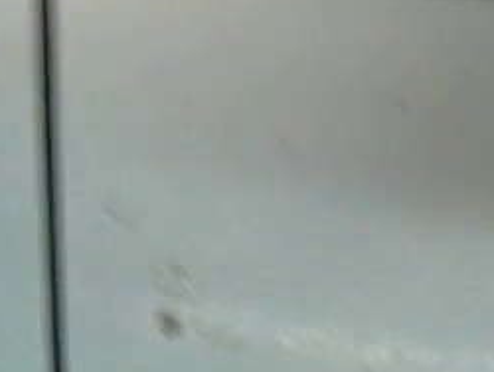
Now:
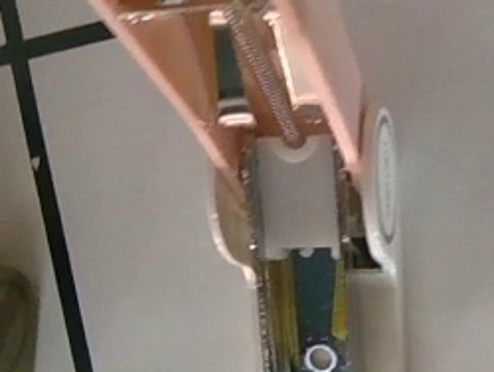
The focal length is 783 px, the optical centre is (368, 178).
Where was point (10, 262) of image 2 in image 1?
out of view
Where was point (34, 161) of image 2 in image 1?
out of view
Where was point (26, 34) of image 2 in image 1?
out of view
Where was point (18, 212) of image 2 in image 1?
out of view
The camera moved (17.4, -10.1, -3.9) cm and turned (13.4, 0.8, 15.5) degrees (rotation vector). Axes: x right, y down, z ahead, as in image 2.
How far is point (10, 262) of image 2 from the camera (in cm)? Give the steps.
Match in image 1: out of view, so can't triangulate
Estimated depth ≈ 15.6 cm
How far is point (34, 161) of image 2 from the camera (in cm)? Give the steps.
Match in image 1: out of view, so can't triangulate
Estimated depth ≈ 15.4 cm
